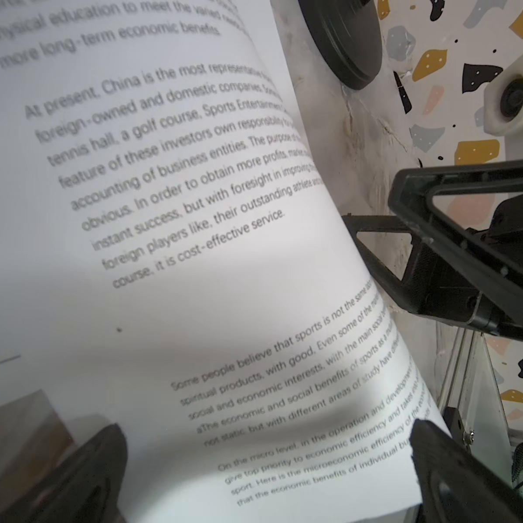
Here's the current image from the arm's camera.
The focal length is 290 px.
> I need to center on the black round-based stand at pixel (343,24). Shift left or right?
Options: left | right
right
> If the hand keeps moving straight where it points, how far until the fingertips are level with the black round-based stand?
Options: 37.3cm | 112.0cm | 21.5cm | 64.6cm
21.5cm
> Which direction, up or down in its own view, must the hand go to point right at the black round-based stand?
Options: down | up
up
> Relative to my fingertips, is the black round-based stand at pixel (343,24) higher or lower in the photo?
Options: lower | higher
higher
